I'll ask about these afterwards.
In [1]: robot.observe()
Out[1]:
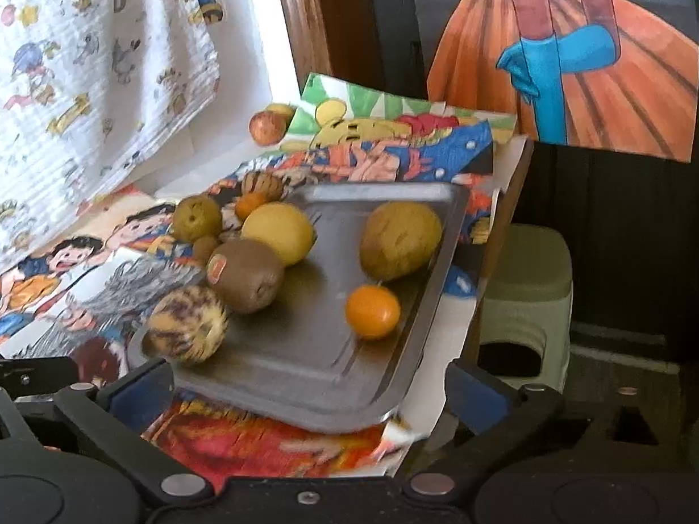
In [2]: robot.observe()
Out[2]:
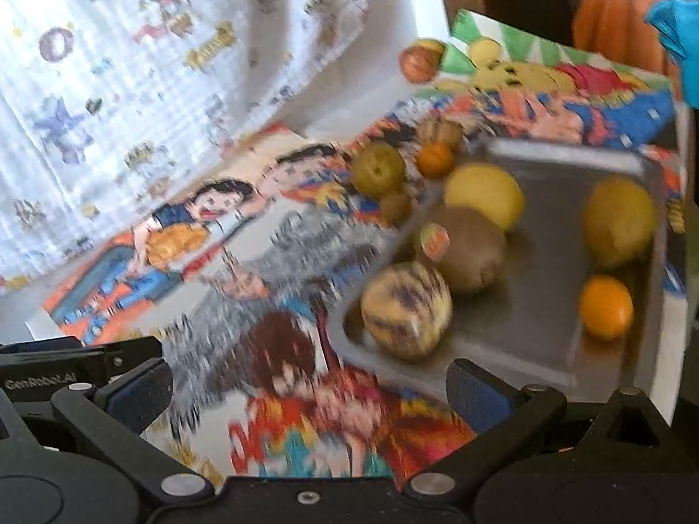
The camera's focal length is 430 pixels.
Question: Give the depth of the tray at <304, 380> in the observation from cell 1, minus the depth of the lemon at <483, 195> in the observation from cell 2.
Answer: -3.7 cm

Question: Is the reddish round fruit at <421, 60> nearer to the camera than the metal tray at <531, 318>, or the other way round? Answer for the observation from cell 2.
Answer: the metal tray

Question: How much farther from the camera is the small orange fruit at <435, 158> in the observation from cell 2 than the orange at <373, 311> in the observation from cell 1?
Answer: 12.4 cm

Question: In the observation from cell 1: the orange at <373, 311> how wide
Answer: 3.4 cm

